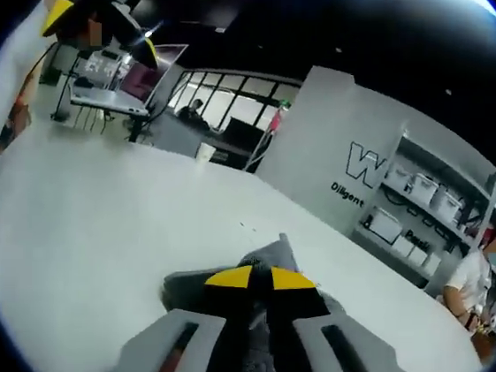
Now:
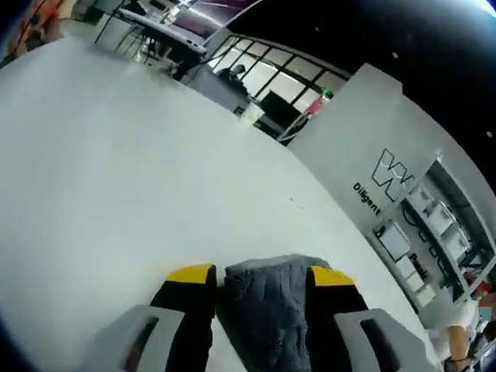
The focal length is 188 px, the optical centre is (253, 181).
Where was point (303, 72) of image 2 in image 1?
[259, 91]
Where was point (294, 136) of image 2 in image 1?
[262, 156]
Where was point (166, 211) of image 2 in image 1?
[130, 254]
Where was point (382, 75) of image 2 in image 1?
[331, 73]
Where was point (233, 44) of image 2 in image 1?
[188, 79]
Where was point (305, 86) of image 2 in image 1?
[263, 103]
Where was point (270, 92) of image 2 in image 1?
[232, 118]
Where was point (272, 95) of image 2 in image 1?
[234, 122]
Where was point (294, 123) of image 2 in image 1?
[260, 143]
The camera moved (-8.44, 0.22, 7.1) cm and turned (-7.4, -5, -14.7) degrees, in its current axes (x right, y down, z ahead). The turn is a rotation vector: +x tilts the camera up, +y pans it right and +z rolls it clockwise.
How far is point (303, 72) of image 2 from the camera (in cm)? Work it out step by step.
Match in image 1: (259, 91)
Lens distortion: too large to triangulate
Depth ≈ 356.7 cm
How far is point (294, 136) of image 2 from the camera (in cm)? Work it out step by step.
Match in image 1: (262, 156)
Lens distortion: small
With the camera's turn undone = (262, 156) rotated by (7.4, 5, 14.7) degrees = (288, 136)
Parallax in x = 288 - 294 = -6 px, too small to triangulate
Depth ≈ 280.2 cm
